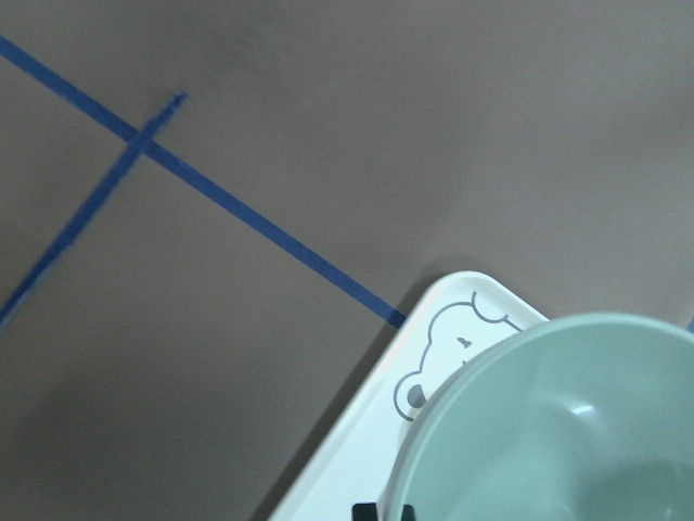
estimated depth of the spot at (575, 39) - 14.0 inches
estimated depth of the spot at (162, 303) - 12.3 inches
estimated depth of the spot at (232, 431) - 12.7 inches
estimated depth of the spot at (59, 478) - 12.0 inches
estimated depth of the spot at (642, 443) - 7.6 inches
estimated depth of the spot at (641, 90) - 14.4 inches
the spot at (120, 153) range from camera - 12.0 inches
